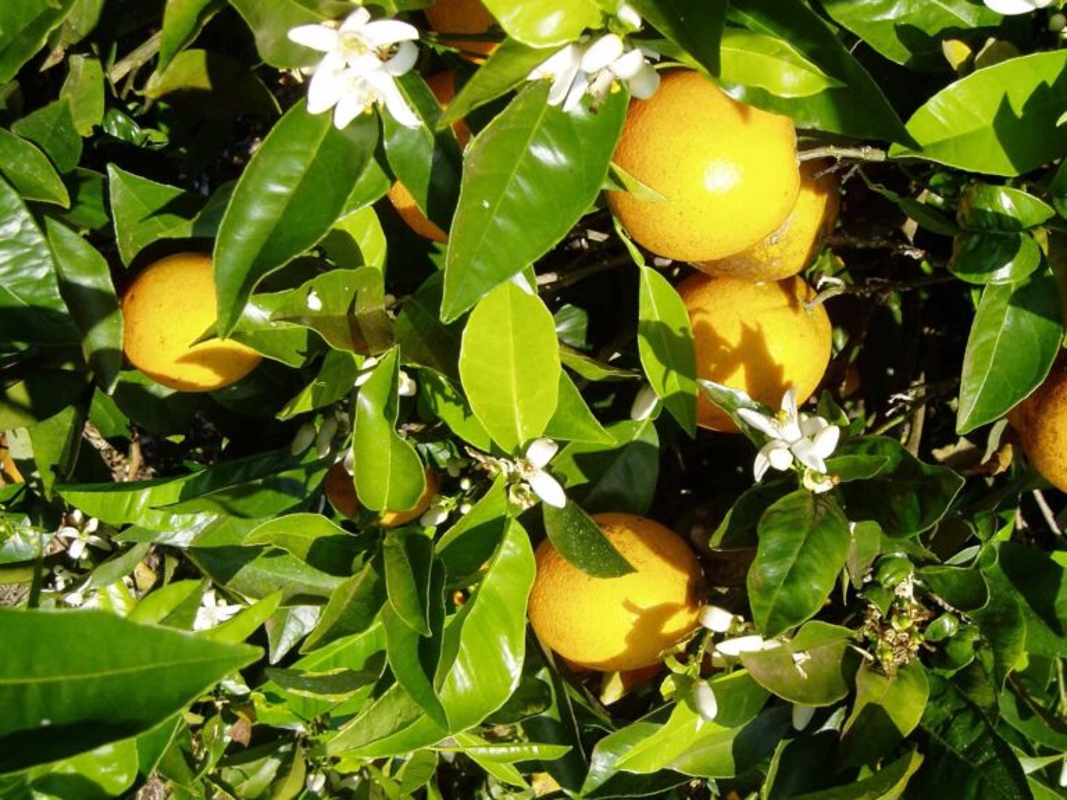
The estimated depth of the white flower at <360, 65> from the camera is 60.5 centimeters.
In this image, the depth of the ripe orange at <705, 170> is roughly 66.5 centimeters.
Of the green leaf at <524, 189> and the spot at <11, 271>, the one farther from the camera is the spot at <11, 271>.
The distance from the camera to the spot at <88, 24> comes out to 81.5 centimeters.
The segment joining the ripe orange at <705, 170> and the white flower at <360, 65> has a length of 15.4 centimeters.
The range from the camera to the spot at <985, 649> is 77.3 centimeters.
